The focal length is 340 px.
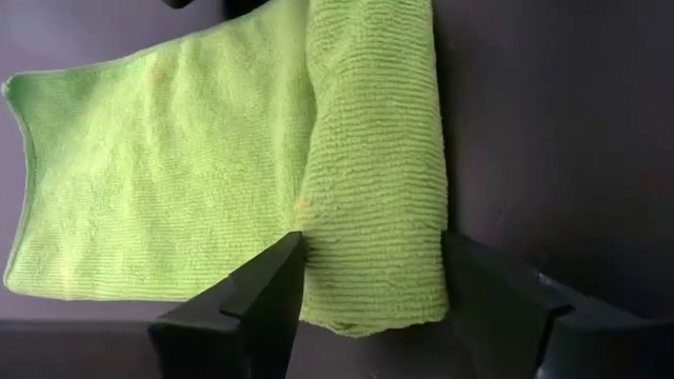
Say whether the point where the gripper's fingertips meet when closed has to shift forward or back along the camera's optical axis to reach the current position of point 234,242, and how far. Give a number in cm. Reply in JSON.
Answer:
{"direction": "forward", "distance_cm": 4.2}

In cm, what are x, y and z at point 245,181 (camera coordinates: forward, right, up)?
(15.5, -4.3, 0.5)

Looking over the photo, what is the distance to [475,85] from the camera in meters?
0.127

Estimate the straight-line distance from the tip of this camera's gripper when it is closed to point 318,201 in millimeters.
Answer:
23

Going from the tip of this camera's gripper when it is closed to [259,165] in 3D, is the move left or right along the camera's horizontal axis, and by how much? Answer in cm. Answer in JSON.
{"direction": "left", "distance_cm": 4.6}

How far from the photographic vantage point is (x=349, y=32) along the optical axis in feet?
0.396

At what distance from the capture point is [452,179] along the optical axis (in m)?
0.124

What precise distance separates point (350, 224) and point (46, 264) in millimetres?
211

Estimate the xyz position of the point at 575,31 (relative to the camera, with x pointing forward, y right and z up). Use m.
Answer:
(0.116, 0.081, 0.055)

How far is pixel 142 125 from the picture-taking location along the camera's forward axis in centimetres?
19.4

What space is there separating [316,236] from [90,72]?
225mm

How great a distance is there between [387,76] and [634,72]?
0.077m

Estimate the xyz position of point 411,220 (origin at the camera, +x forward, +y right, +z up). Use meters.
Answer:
(0.105, 0.022, -0.009)

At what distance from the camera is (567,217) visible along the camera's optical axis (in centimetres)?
10.6

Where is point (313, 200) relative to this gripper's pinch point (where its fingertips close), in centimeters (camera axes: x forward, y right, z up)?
(0.1, -1.9, 1.6)

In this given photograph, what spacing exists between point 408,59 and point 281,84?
0.061 meters

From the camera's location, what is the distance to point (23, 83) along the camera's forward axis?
24.1cm

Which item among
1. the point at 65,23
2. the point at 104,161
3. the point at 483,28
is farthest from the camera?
the point at 65,23

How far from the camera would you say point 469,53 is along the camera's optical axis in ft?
0.428

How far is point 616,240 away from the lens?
0.099 meters

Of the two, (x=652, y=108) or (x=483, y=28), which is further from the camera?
(x=483, y=28)

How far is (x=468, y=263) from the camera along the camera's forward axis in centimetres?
8.4

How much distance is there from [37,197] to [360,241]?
0.244 meters

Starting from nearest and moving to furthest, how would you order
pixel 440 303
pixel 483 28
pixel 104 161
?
pixel 440 303, pixel 483 28, pixel 104 161

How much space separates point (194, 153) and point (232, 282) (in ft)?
0.395

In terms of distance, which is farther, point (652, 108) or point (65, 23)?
point (65, 23)
